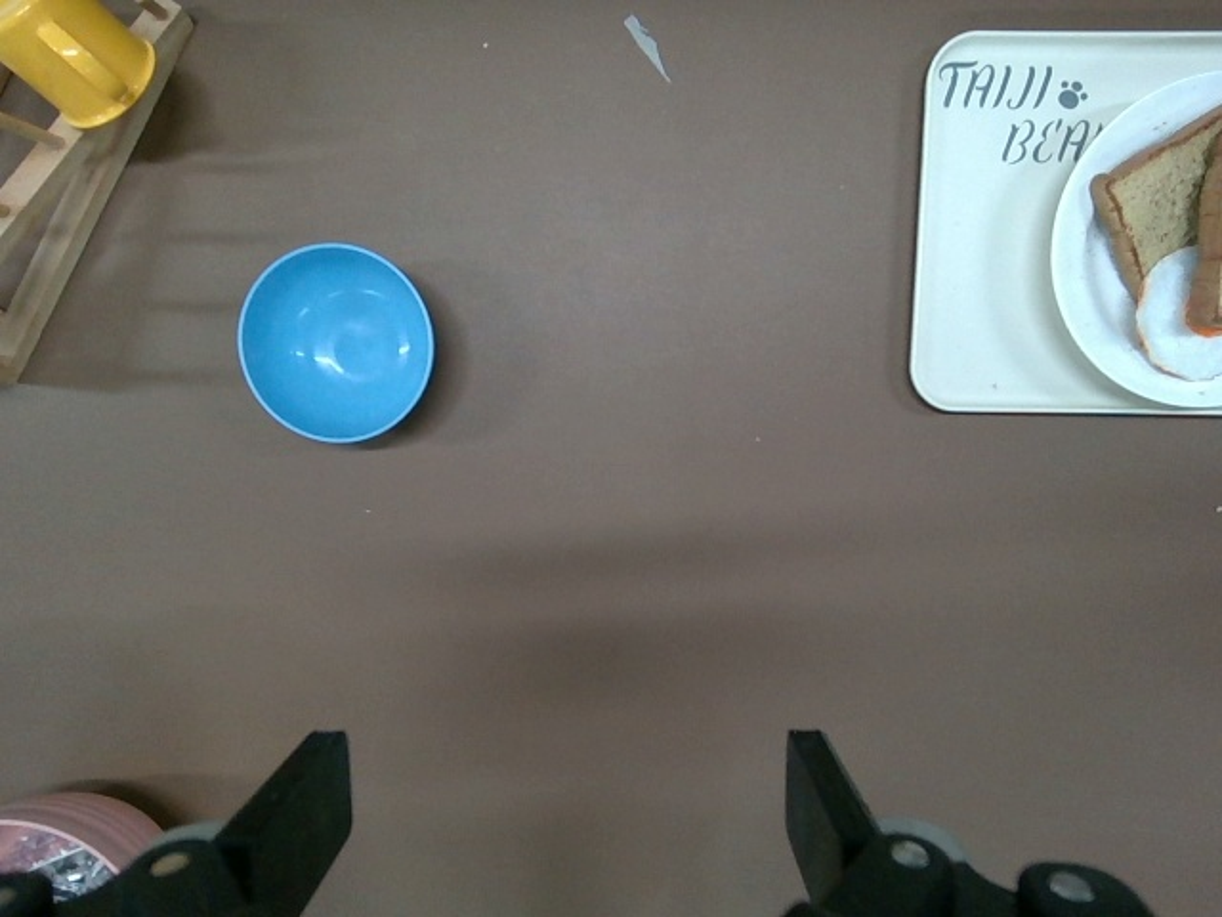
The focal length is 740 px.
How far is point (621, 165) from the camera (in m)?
0.532
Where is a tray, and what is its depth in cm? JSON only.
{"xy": [1016, 100], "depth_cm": 52.2}
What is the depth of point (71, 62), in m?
0.440
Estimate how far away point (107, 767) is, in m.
0.594
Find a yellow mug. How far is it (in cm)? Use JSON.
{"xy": [69, 48], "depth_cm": 43.6}
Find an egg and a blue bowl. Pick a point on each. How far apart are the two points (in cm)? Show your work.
Egg: at (1186, 354), depth ≈ 51.7 cm
Blue bowl: at (333, 325), depth ≈ 53.6 cm
Gap across the image ≈ 60.8 cm
Depth gap = 53.6 - 51.7 = 1.9 cm
Straight-line distance = √(gap across the image² + depth gap²) = √(60.8² + 1.9²) = 60.8 cm
